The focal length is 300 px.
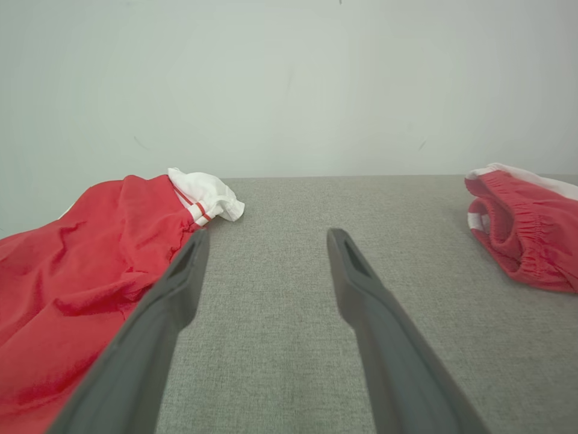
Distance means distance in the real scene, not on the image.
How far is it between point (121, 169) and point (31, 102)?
222 millimetres

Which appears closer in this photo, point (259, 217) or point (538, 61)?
point (259, 217)

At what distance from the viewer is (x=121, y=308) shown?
0.20 meters

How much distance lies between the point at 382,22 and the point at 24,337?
629 millimetres

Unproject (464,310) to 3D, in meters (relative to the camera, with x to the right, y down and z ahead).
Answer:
(0.133, 0.072, 0.229)

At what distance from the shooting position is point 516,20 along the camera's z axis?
52.0cm

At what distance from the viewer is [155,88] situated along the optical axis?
55.6cm

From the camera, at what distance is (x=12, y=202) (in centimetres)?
67.1

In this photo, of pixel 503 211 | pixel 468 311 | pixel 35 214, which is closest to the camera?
pixel 468 311

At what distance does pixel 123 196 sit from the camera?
0.32m

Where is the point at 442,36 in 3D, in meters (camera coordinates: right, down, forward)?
(0.264, -0.313, 0.530)

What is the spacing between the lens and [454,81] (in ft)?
1.85

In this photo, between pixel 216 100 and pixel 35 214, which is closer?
pixel 216 100

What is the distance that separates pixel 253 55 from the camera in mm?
534

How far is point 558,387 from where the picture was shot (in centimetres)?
18.3

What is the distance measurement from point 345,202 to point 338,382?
229mm

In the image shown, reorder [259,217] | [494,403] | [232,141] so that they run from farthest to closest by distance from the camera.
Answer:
[232,141] → [259,217] → [494,403]

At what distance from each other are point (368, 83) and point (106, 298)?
1.808 ft

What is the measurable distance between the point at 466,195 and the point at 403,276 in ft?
0.65

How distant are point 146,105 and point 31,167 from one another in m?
0.34

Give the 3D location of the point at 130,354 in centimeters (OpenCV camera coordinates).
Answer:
(-3.4, 2.9, 5.8)

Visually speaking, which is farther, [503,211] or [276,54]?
[276,54]

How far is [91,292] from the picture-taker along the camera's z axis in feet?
0.64
